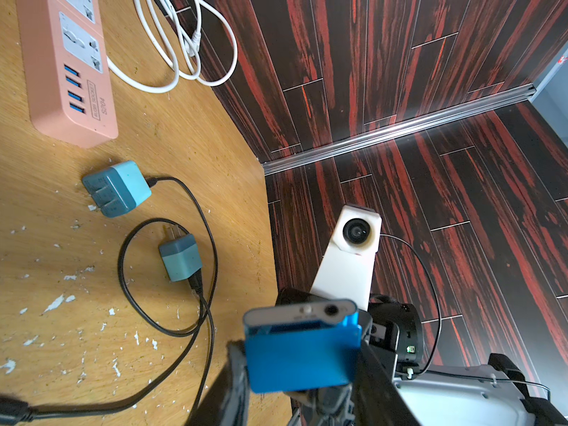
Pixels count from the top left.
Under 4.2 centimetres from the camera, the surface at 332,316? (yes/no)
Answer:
No
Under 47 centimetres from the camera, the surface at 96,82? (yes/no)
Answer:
Yes
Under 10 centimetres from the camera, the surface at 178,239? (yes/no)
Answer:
No
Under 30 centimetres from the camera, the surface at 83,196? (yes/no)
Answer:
Yes
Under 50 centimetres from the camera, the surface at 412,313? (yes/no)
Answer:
Yes
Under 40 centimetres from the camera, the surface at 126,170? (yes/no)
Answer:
Yes
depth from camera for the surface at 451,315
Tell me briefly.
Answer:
Around 60.5 centimetres.
